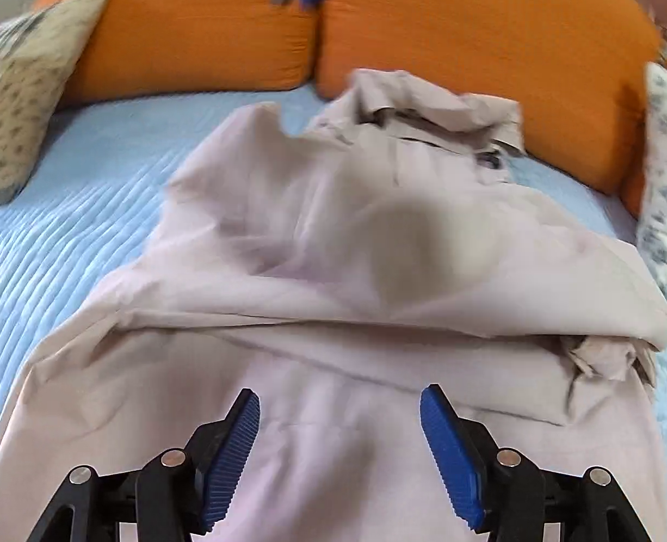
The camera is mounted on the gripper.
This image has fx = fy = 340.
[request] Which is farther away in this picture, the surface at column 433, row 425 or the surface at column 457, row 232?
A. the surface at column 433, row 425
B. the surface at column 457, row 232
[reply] B. the surface at column 457, row 232
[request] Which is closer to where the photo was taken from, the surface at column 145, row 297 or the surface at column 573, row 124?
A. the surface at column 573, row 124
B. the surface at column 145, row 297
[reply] B. the surface at column 145, row 297
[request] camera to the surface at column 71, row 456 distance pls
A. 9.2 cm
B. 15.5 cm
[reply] B. 15.5 cm
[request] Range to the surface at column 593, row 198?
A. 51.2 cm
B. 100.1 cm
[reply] A. 51.2 cm
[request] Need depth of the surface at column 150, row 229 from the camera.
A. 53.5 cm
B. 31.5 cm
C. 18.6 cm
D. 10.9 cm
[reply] B. 31.5 cm
